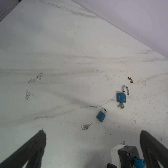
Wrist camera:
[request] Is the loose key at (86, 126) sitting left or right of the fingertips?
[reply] Left.
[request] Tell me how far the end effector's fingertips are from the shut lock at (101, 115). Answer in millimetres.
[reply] Roughly 233mm.
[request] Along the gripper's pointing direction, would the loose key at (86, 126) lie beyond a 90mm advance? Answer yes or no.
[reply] Yes.
